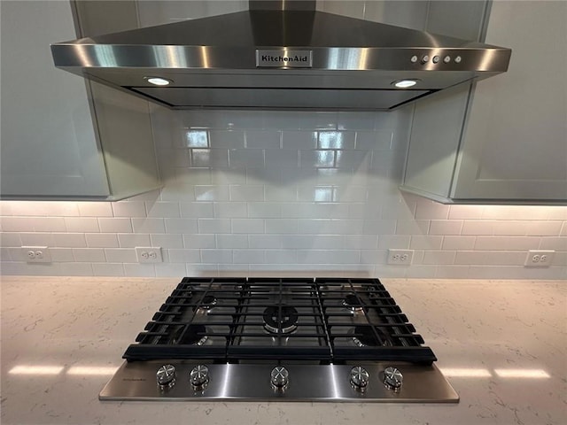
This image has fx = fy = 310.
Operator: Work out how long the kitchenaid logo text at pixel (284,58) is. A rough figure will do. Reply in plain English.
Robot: Judging from the image, the kitchenaid logo text at pixel (284,58) is about 0.11 meters long.
